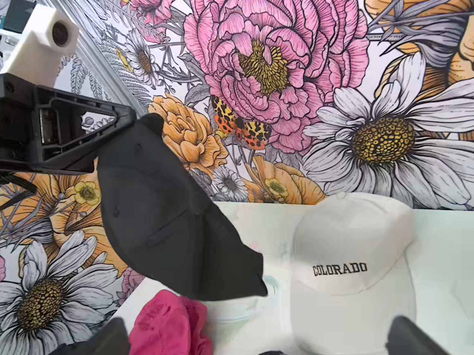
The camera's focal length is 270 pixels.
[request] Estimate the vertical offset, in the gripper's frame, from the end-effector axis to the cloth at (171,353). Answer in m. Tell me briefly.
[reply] You'd move 0.323 m down.
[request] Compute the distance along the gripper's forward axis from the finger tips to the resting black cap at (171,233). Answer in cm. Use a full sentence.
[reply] Only counting the approach direction, the resting black cap at (171,233) is forward of the fingertip plane by 11.9 cm.
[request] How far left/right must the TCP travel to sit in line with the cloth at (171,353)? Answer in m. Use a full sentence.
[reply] Measured left/right from the fingertips, the cloth at (171,353) sits 0.131 m to the left.
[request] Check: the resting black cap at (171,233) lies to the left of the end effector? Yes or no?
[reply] Yes.
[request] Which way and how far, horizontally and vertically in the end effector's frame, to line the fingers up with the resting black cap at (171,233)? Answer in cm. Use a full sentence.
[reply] It's 7.4 cm to the left and 5.8 cm down in the gripper's frame.
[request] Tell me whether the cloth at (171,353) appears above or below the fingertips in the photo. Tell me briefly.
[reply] In the photo, the cloth at (171,353) is below the fingertips.
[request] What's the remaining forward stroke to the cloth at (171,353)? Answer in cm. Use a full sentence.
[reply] Measured along the approach axis, the fingertips are short of the cloth at (171,353) by 18.8 cm.
